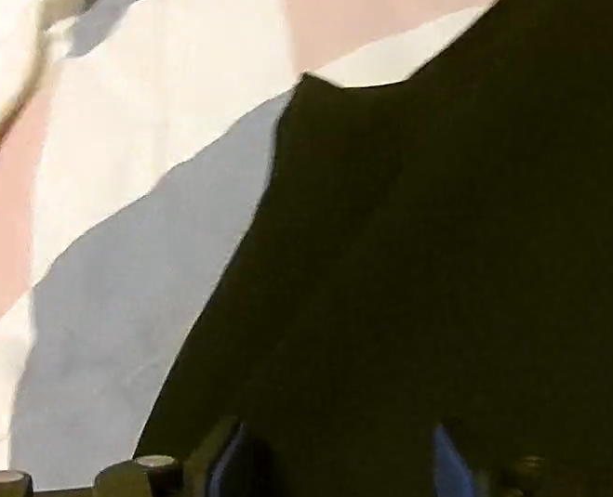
Prompt: How far does the spot at pixel [191, 94] lie from the point of view of this shot? [centimetres] No need to be exact.
Response: 29

Prompt: The spot at pixel [200, 196] is how far from the spot at pixel [191, 94]? [centimetres] No need to be exact.
Response: 6

Prompt: What distance separates the spot at pixel [35, 211] from the camera? [centimetres] No need to be exact.
Response: 28

Prompt: Which one's further back, the spot at pixel [92, 311] or the spot at pixel [293, 396]?
Response: spot at pixel [92, 311]

Prompt: Tell me how far into the scene the spot at pixel [200, 196] sits, measured from the camera. [centimetres] No need to be exact.
Response: 26

Prompt: Estimate the true distance between the spot at pixel [372, 294] and the spot at pixel [293, 396]. [centimetres] No need to be exact.
Response: 3

Prompt: Which sits closer to the camera, the spot at pixel [237, 161] or the spot at pixel [372, 294], in this frame?
Response: spot at pixel [372, 294]

Prompt: Between the spot at pixel [237, 161] and the spot at pixel [92, 311], how far is it? [centimetres] No need to be exact.
Response: 8

